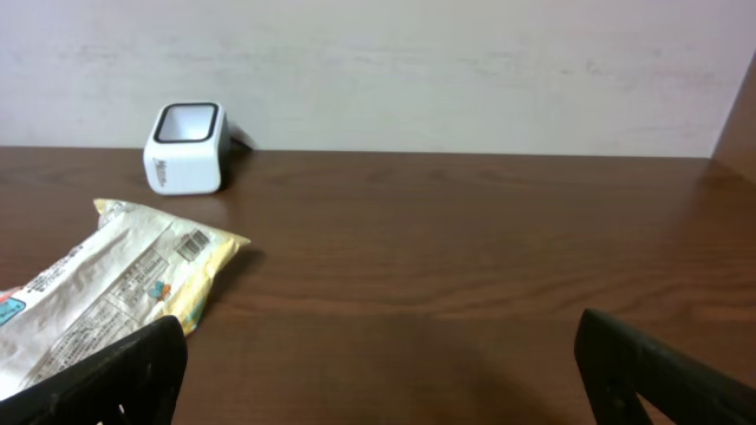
Q1. Teleop check — nudging the hand 10cm forward, would it still be short of the barcode at (195,243)?
A1. Yes

Q2. Am I to the right of the barcode at (195,243), meaning I should slide left?
A2. Yes

